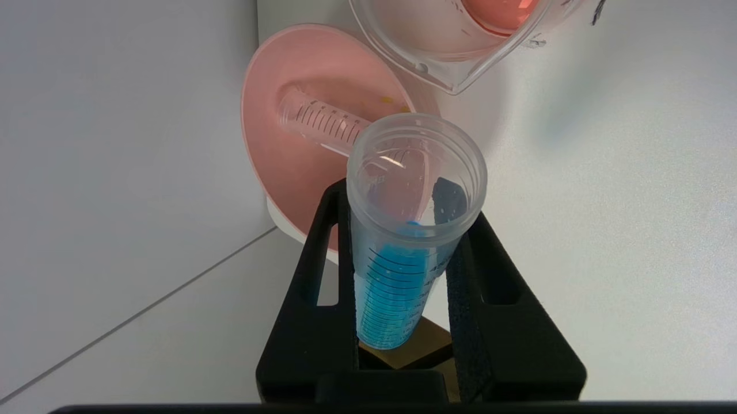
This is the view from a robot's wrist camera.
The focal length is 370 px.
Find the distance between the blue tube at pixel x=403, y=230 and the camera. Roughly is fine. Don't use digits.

nine centimetres

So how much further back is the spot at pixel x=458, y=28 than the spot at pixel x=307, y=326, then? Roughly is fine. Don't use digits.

thirteen centimetres

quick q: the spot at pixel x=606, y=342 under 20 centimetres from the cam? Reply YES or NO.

NO

